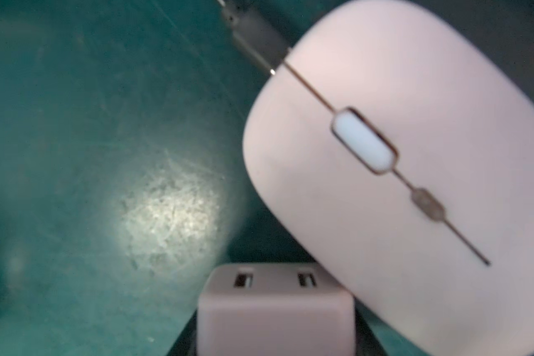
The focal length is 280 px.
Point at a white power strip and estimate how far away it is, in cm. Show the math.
Position in the image: (277, 327)
Opposite edges: (196, 346), (355, 346)
Size in the image = 355 - 196 = 159 px
Real size ~ 4.1 cm
Depth = focal length * real size / size in the image = 280 * 4.1 / 159 = 7.2 cm
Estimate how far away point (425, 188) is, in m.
0.066
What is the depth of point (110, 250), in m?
0.099
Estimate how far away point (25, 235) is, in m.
0.098
